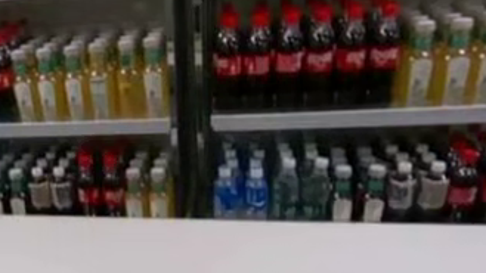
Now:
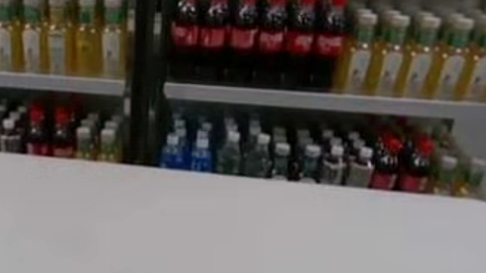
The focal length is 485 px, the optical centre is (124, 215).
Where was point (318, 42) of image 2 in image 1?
[371, 56]
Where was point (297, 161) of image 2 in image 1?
[361, 182]
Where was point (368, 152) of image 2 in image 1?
[440, 166]
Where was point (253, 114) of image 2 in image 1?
[308, 137]
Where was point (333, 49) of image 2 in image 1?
[389, 62]
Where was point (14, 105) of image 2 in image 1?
[62, 152]
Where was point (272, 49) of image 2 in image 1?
[322, 69]
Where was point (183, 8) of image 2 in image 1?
[224, 39]
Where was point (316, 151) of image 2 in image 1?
[381, 170]
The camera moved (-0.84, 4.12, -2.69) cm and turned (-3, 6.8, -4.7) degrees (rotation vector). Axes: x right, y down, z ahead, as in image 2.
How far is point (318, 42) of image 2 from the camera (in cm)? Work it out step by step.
Same point in image 1: (371, 56)
Lens distortion: small
Corrected for the turn = (371, 56) rotated by (3, -6.8, 4.7) degrees = (318, 55)
Disparity in y = 55 - 42 = 13 px
Pixels from centre = 55 - 215 = -160 px
Depth = (focal length * move down - pixels from centre * move ahead) / disparity = (485 * 4.12 - (-160) * (-2.69)) / 13 = (1998.2 - 430.4) / 13 = 1567.8 / 13 = 120.6 cm
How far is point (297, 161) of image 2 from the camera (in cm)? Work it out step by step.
Same point in image 1: (361, 182)
Lens distortion: small
Corrected for the turn = (361, 182) rotated by (3, -6.8, 4.7) degrees = (297, 175)
Disparity in y = 175 - 161 = 14 px
Pixels from centre = 175 - 215 = -40 px
Depth = (focal length * move down - pixels from centre * move ahead) / disparity = (485 * 4.12 - (-40) * (-2.69)) / 14 = (1998.2 - 107.6) / 14 = 1890.6 / 14 = 135.0 cm
